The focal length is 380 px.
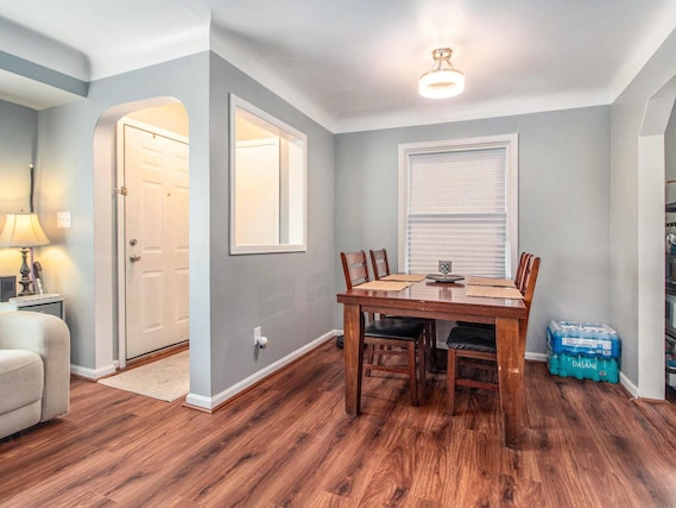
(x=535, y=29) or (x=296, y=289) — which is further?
(x=296, y=289)

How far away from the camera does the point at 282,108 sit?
3.07m

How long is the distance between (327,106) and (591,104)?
2281mm

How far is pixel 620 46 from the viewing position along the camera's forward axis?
2493 mm

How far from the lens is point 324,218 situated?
388 cm

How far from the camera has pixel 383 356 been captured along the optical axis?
133 inches

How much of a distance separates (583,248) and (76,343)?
13.8 ft

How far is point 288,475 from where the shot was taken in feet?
5.59

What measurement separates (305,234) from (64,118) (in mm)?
2086

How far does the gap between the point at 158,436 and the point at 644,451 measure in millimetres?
2508

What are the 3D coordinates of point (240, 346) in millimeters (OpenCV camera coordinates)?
(-671, 636, 2588)

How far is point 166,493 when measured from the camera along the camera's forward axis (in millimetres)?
1576

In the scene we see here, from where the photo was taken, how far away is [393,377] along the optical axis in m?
2.89

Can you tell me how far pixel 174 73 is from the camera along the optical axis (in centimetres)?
240

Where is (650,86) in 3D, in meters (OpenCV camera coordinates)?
(1.95, -1.05, 2.39)

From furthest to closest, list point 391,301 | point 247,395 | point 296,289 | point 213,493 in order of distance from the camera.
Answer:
point 296,289, point 247,395, point 391,301, point 213,493

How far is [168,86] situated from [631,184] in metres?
3.22

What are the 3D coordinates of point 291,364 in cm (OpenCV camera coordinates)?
(-39, 93, 318)

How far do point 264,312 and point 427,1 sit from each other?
2.23 m

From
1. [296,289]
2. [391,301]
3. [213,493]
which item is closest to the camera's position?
[213,493]

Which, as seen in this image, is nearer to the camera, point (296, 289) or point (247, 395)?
point (247, 395)

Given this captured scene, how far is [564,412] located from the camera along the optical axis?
235 cm
